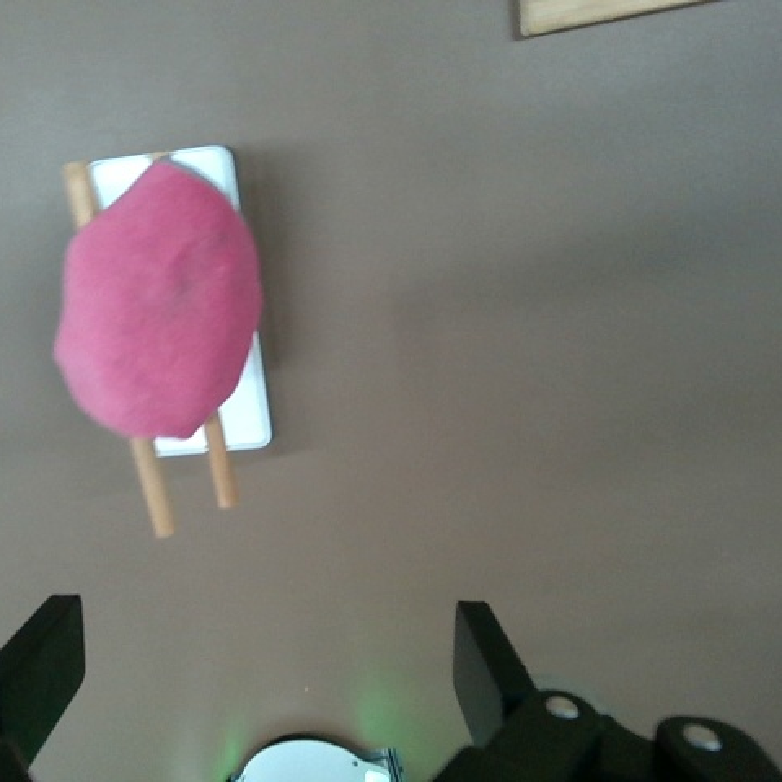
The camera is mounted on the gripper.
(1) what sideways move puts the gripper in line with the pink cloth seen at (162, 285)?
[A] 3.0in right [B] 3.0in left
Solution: [B]
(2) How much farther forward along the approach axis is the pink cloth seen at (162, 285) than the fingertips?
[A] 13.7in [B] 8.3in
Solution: [B]
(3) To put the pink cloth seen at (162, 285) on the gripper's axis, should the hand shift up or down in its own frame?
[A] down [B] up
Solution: [B]
